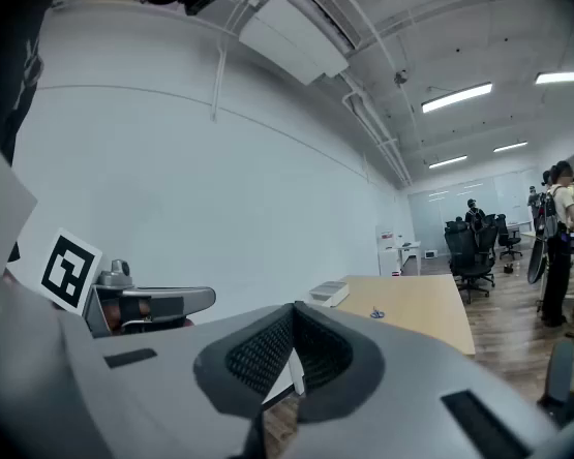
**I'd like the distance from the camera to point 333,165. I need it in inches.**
About 67.7 in.

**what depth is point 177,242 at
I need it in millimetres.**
About 648 mm.

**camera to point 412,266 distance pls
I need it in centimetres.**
About 367.5 cm.

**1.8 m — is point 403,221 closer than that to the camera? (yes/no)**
No.

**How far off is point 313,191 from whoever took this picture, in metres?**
About 1.390 m.

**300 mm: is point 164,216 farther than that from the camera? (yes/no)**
Yes.

